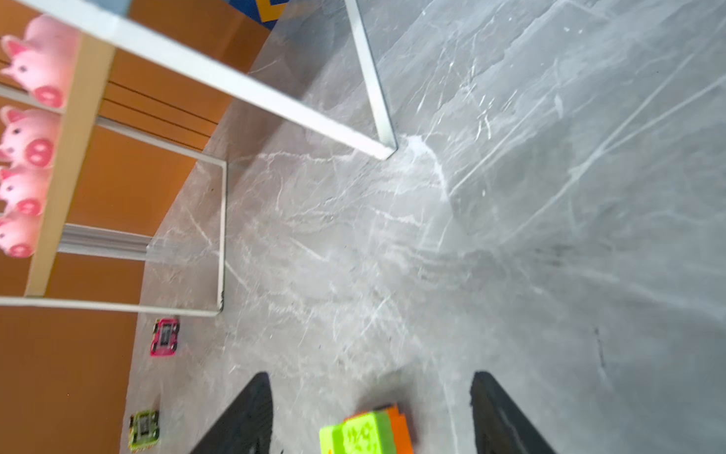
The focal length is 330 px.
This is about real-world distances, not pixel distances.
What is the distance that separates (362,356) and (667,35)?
0.205 meters

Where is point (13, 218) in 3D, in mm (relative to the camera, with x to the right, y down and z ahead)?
(-266, -7, 260)

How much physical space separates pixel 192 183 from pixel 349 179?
454mm

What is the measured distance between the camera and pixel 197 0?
44.1cm

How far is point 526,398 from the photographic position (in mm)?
138

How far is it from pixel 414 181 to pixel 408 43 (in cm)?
10.0

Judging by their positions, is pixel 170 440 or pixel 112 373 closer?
pixel 170 440

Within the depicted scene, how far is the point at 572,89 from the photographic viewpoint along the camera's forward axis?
0.463 feet

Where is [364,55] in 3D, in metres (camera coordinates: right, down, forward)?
(0.002, -0.132, 0.263)

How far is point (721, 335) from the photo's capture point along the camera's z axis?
10.0cm

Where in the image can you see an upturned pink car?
(164,338)

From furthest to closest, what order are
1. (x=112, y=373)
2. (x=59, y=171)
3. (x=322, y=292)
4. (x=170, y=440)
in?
(x=112, y=373) > (x=170, y=440) > (x=322, y=292) > (x=59, y=171)

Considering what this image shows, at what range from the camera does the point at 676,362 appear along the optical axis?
107mm

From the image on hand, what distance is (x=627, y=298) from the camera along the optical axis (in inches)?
4.64

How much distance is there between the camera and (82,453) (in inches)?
24.36

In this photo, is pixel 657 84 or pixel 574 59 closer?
pixel 657 84

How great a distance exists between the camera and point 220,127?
543 millimetres

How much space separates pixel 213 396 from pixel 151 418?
0.631ft
